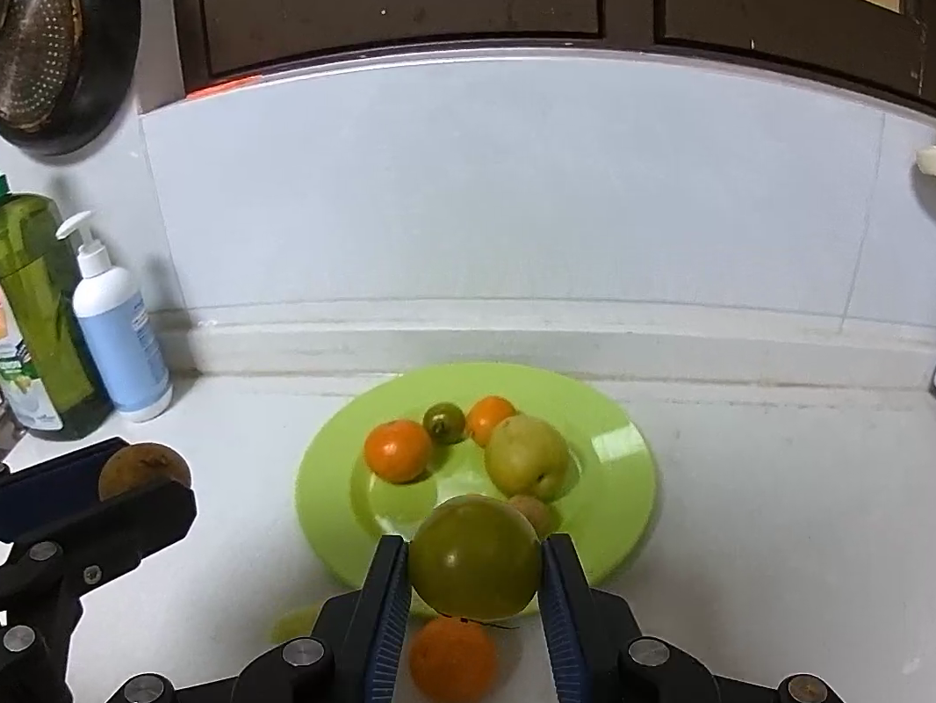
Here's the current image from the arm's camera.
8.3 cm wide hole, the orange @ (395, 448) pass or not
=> Yep
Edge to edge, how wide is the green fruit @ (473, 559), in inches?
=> 1.1
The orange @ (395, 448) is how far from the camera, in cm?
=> 32.6
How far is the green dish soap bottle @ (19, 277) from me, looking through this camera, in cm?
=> 31.2
